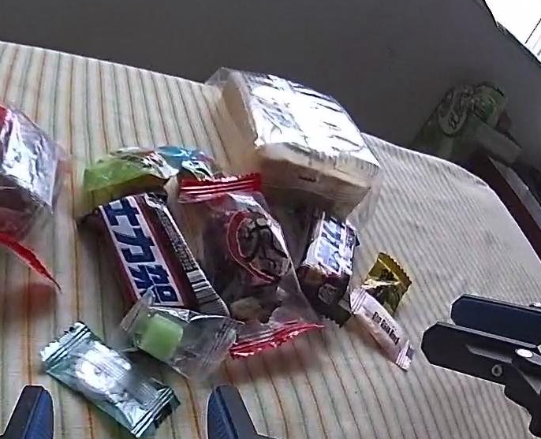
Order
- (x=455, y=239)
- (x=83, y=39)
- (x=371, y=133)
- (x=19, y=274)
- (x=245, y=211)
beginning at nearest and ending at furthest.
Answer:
(x=19, y=274)
(x=245, y=211)
(x=455, y=239)
(x=83, y=39)
(x=371, y=133)

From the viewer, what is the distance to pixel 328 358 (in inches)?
8.55

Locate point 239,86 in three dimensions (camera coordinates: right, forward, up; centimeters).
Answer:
(-1.7, 30.7, 8.6)

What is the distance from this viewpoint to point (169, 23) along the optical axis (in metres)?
0.683

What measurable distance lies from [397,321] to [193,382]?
141 mm

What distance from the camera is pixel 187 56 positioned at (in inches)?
28.77

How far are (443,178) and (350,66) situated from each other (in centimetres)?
45.1

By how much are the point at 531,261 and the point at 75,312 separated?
1.523 feet

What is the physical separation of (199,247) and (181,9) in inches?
22.73

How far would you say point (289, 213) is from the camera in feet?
0.923

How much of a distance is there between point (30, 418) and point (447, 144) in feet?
3.296

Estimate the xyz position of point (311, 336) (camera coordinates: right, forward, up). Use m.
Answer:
(0.021, 0.223, -0.054)

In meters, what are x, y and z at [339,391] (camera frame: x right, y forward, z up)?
(0.033, 0.204, -0.073)

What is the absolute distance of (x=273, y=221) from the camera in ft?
0.705

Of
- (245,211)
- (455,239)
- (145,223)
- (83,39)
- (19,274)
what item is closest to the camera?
(19,274)

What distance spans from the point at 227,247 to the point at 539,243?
812 mm

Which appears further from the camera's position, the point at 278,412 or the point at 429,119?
the point at 429,119

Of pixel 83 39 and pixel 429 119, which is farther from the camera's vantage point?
pixel 429 119

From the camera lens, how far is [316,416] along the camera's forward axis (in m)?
0.187

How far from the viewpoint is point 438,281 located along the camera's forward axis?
32.4cm

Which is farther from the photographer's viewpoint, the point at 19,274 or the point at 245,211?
the point at 245,211

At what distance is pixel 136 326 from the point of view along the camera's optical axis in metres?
0.155

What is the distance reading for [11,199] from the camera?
0.483 feet
